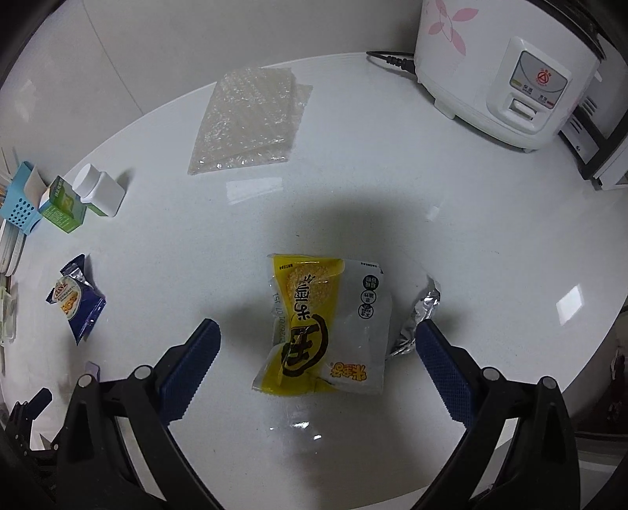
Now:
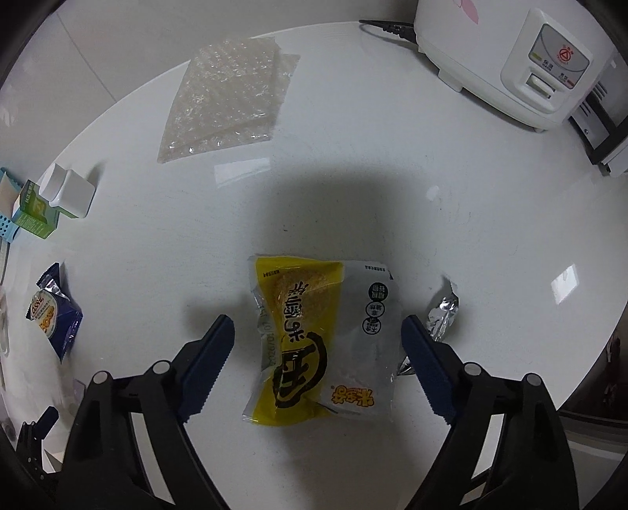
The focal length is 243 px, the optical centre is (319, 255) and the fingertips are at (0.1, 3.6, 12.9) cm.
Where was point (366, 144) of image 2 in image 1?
[368, 167]
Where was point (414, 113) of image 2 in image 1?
[410, 140]
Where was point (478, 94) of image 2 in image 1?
[468, 120]
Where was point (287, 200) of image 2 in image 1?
[299, 211]
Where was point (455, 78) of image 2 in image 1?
[448, 107]
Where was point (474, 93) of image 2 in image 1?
[465, 119]
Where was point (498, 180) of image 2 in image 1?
[485, 197]
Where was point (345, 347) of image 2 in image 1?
[343, 328]
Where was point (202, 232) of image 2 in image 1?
[227, 234]
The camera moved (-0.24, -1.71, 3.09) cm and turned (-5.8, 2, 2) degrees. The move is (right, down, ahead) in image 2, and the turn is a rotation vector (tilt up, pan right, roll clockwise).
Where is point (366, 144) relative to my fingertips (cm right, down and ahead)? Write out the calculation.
In image 1: (368, 167)
Lens distortion: small
With the camera's turn undone = (368, 167) rotated by (5.8, -2, -2) degrees = (358, 137)
Shift in x = 358 - 366 = -8 px, too small to triangulate
Depth ≈ 16.5 cm
Right of the camera ≈ 3.5 cm
Down from the camera ≈ -8.3 cm
Offset = (right, down, depth) - fingertips = (3.5, -8.3, 16.5) - (0.1, 3.6, 12.9) = (3.4, -11.9, 3.6) cm
Between the fingers? no
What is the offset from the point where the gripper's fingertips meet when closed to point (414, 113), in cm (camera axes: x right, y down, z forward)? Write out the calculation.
In image 1: (410, 140)
Lens distortion: too large to triangulate
Depth ≈ 17.5 cm
Right of the camera ≈ 8.3 cm
Down from the camera ≈ -12.5 cm
Offset = (right, down, depth) - fingertips = (8.3, -12.5, 17.5) - (0.1, 3.6, 12.9) = (8.2, -16.1, 4.6) cm
Between the fingers? no
